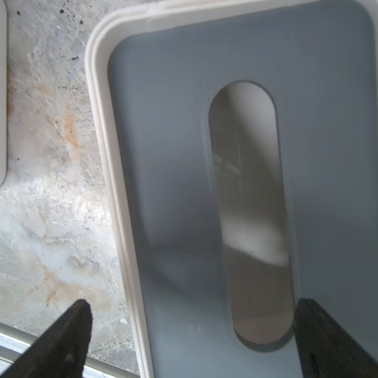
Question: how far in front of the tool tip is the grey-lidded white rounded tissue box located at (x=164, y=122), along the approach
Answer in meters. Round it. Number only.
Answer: 0.04

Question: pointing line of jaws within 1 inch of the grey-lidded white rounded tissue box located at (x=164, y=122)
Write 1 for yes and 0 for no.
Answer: 0

